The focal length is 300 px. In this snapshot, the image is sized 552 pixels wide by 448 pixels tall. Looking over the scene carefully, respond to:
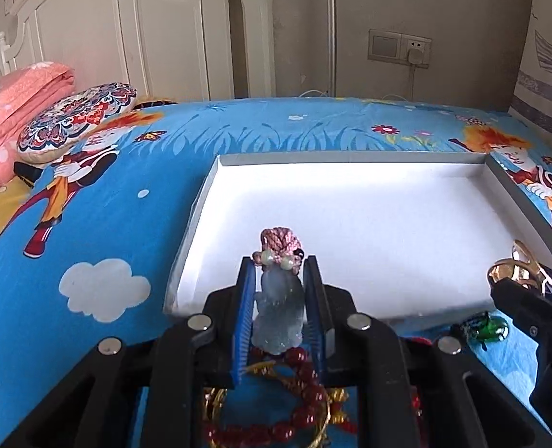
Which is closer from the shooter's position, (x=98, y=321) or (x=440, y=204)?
(x=98, y=321)

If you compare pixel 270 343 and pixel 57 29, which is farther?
pixel 57 29

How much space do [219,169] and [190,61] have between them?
689 mm

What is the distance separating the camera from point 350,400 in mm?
137

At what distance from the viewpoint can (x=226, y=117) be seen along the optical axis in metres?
0.410

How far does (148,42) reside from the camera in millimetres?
752

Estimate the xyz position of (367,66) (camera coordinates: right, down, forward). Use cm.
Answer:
(25.1, -42.5, 70.4)

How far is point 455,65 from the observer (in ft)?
2.049

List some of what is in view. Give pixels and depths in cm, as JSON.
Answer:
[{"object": "white headboard", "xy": [146, 21], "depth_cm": 70.3}, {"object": "patterned cushion", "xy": [76, 122], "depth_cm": 53.7}, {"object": "wall socket", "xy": [399, 47], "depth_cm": 64.5}, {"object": "blue cartoon sheet", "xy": [54, 257], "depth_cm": 21.9}]

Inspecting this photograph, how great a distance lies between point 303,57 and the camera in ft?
2.405

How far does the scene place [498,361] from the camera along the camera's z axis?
13.6cm

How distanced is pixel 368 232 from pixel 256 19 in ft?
2.228

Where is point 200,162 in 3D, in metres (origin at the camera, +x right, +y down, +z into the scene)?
(-0.086, -0.069, 0.327)

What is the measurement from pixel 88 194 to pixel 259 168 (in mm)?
201

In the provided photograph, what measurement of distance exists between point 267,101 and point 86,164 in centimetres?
29.5

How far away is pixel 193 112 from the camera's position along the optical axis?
1.394 ft

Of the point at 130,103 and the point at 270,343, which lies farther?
the point at 130,103

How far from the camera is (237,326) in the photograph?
0.080 meters
